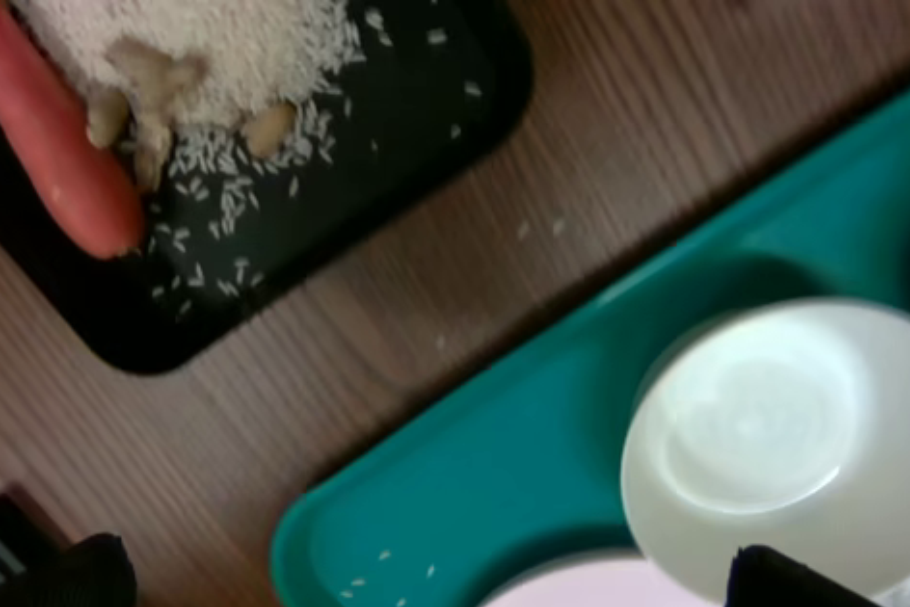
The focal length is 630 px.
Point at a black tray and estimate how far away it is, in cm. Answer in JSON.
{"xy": [419, 128], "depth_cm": 23.4}
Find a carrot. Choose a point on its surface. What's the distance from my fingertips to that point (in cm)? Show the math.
Where the fingertips would meet: pixel (425, 570), depth ≈ 9.5 cm
Carrot: pixel (76, 174), depth ≈ 22.1 cm
Forward = object depth - fingertip depth = 22.1 - 9.5 = 12.6 cm
Right of the fingertips ≈ -12.5 cm
Down from the fingertips ≈ -9.6 cm
Straight-line distance = sqrt(forward^2 + right^2 + down^2) = sqrt(12.6^2 + (-12.5)^2 + (-9.6)^2) = 20.2 cm
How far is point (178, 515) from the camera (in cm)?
30.2
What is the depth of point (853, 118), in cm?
22.5
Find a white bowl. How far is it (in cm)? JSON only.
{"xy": [808, 449], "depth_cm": 25.6}
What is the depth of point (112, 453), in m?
0.294
